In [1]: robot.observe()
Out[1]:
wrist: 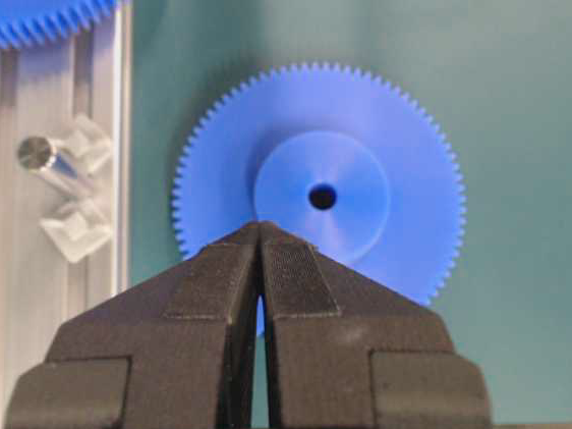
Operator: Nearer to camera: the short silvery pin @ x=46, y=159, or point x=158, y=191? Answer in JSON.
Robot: {"estimate": "short silvery pin @ x=46, y=159"}
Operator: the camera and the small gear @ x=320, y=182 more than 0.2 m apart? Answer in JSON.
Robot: {"estimate": true}
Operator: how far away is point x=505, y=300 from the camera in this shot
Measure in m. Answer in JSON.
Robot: {"estimate_m": 0.290}
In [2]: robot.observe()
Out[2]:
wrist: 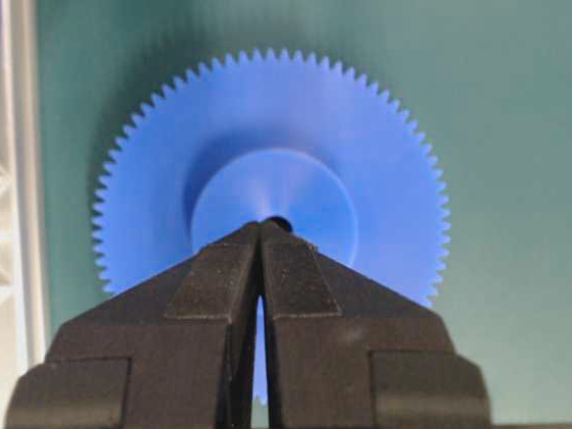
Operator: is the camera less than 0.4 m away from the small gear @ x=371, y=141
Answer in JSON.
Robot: {"estimate": true}
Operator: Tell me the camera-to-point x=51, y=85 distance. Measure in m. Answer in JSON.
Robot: {"estimate_m": 0.235}
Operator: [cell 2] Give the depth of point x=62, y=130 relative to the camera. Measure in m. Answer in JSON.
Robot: {"estimate_m": 0.236}
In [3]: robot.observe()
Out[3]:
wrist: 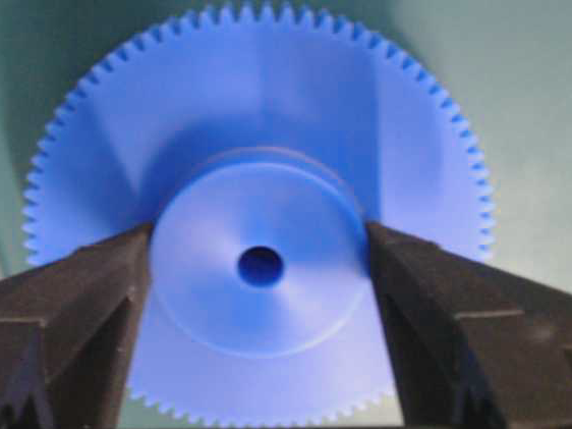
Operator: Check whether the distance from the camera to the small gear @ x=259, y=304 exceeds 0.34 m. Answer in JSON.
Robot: {"estimate": false}
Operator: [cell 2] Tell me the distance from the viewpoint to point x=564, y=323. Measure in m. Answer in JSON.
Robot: {"estimate_m": 0.254}
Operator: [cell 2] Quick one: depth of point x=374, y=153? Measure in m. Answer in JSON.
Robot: {"estimate_m": 0.231}
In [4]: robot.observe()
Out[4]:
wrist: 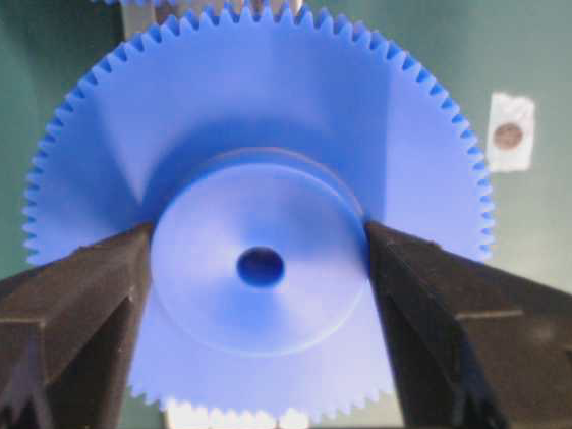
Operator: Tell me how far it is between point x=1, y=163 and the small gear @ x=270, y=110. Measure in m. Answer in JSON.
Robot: {"estimate_m": 0.161}
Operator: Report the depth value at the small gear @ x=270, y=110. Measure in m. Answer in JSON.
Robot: {"estimate_m": 0.156}
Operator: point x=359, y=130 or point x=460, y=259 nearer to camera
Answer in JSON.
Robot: {"estimate": "point x=460, y=259"}
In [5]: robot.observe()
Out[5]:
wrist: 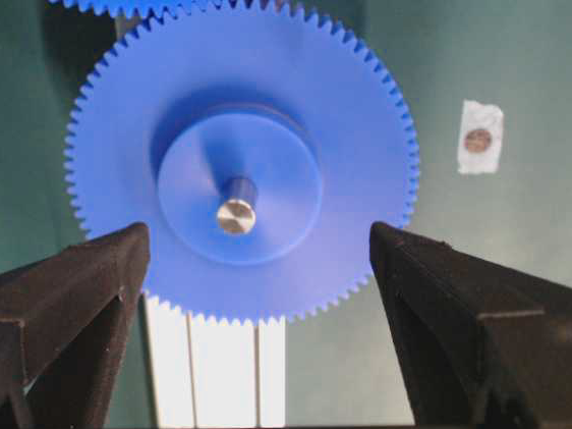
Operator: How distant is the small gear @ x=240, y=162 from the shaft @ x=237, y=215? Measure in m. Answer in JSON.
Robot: {"estimate_m": 0.019}
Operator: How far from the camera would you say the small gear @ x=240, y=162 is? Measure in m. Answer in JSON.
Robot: {"estimate_m": 0.214}
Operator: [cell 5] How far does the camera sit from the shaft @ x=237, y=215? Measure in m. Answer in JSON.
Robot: {"estimate_m": 0.206}
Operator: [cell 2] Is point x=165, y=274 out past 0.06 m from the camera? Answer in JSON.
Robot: {"estimate": true}
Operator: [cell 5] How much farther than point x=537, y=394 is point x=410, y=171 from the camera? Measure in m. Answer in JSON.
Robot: {"estimate_m": 0.137}
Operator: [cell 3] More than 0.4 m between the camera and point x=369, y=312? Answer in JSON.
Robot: {"estimate": false}
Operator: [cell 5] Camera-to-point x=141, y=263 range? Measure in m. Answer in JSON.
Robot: {"estimate_m": 0.157}
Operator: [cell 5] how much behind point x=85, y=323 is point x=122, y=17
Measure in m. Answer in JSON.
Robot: {"estimate_m": 0.108}
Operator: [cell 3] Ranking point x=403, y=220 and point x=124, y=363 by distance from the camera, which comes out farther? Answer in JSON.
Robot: {"estimate": "point x=403, y=220"}
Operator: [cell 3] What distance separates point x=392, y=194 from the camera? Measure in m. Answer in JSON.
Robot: {"estimate_m": 0.161}
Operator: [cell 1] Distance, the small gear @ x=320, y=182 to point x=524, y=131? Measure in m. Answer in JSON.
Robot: {"estimate_m": 0.106}
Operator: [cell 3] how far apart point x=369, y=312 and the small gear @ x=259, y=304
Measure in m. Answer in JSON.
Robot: {"estimate_m": 0.028}
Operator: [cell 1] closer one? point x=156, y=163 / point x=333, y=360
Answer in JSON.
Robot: {"estimate": "point x=333, y=360"}
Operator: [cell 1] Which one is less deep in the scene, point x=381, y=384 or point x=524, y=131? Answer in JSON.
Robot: {"estimate": "point x=381, y=384"}
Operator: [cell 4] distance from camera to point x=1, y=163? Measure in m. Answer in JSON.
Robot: {"estimate_m": 0.269}
